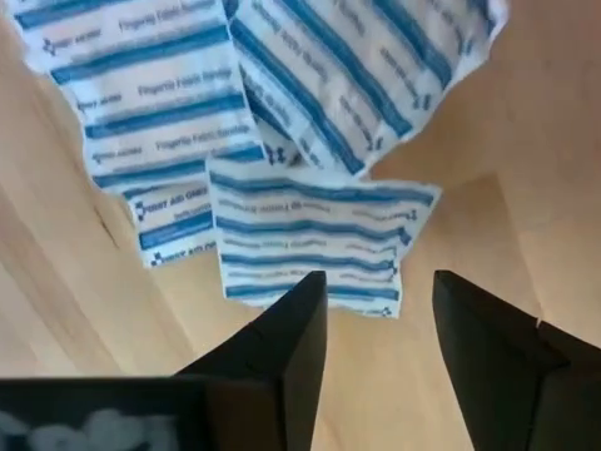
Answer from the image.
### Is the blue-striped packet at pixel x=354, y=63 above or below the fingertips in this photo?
above

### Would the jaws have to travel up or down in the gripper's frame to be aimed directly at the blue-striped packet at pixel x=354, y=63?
up

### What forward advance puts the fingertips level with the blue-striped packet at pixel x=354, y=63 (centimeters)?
1.0 cm

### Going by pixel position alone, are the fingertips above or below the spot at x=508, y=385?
above

